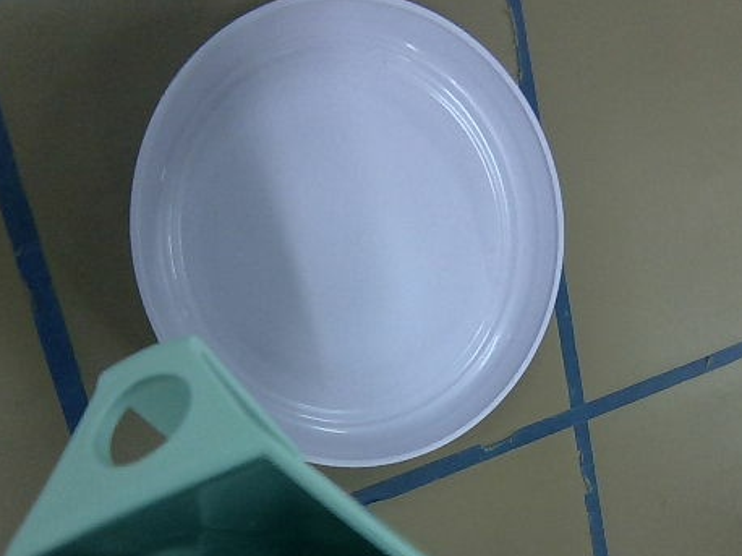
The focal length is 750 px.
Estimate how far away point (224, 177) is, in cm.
30.6
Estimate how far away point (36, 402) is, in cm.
29.2
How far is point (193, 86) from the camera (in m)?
0.282
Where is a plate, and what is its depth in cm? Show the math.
Pixel: (347, 221)
Opposite edges: (177, 73), (529, 362)
Span in pixels = √((529 - 177)² + (362 - 73)²) = 455 px
True span ≈ 19.9 cm
Distance from the camera = focal length × true span / span in pixels = 750 × 19.9 / 455 = 32.8 cm
